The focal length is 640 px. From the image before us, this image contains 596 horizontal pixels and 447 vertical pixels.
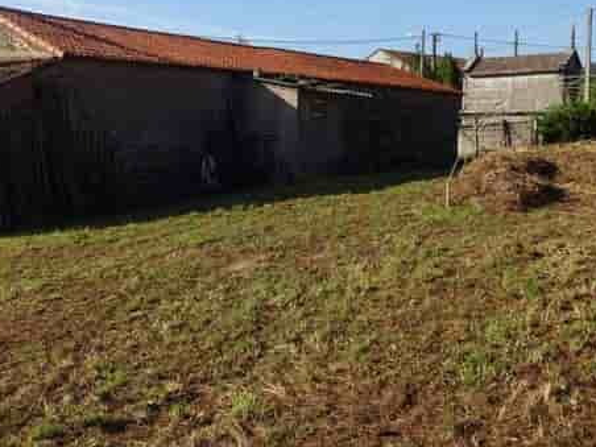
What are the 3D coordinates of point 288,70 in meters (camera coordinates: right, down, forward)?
(-0.30, -4.56, 18.84)

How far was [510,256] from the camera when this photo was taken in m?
7.52

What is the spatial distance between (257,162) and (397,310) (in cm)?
1128

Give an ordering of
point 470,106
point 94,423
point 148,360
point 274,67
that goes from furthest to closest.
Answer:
point 470,106 > point 274,67 > point 148,360 > point 94,423

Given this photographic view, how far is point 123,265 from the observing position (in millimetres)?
8330

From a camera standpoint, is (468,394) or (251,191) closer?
(468,394)

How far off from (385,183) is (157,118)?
5.69 meters

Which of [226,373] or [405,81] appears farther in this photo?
[405,81]

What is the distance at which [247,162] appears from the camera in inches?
674

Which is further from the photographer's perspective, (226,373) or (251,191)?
(251,191)

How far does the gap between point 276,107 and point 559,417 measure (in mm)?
13218

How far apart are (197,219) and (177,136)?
4.72 m

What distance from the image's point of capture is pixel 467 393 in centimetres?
466

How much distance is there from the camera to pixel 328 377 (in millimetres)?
4988

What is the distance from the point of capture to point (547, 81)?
1270 inches

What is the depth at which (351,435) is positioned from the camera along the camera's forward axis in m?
4.23

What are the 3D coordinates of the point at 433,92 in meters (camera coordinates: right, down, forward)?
(4.91, -4.79, 23.62)

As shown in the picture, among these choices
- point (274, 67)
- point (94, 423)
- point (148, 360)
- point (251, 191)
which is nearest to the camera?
point (94, 423)

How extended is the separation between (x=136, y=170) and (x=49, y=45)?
11.1 ft

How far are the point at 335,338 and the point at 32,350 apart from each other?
270 cm

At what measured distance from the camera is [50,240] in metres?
10.3

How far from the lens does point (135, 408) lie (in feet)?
14.9

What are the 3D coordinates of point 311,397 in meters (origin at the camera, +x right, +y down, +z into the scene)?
(0.09, 1.25, 4.71)
